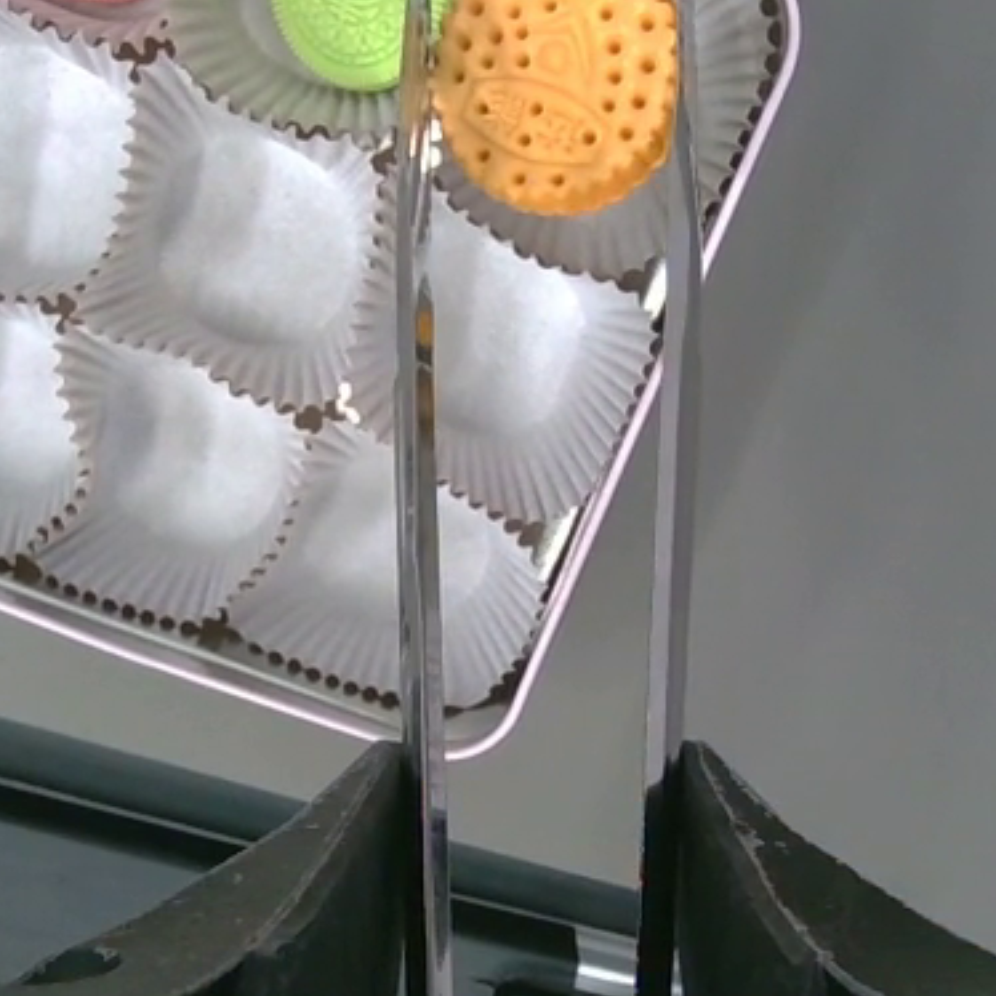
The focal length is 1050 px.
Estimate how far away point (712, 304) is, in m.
0.264
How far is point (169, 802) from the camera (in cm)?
32.6
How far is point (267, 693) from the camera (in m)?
0.253
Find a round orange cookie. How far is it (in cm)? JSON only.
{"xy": [555, 75], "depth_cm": 18.3}
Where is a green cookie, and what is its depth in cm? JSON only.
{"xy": [336, 17], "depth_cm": 22.1}
